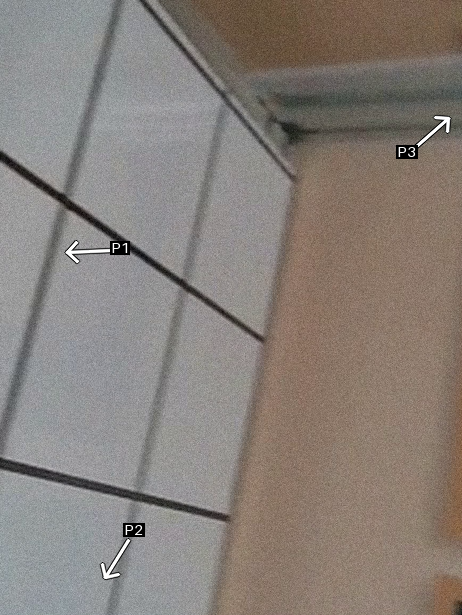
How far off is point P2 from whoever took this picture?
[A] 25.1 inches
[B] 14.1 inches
B
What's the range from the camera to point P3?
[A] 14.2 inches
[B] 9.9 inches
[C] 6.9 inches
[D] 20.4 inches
D
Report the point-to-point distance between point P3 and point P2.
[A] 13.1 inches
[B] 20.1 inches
A
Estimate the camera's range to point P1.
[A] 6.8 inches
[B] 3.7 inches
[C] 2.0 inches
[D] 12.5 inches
D
